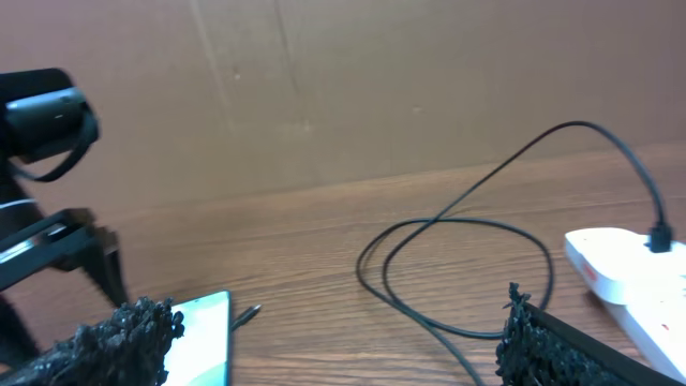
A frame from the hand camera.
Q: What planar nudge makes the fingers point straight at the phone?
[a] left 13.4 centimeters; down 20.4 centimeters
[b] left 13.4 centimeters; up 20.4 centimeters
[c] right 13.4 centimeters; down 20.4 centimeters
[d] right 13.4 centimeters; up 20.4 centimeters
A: a
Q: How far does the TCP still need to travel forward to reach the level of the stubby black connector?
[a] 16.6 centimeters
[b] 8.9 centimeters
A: a
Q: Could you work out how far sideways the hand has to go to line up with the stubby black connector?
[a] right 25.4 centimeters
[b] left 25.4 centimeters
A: a
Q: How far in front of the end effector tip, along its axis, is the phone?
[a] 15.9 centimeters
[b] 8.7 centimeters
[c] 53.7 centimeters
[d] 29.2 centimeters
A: a
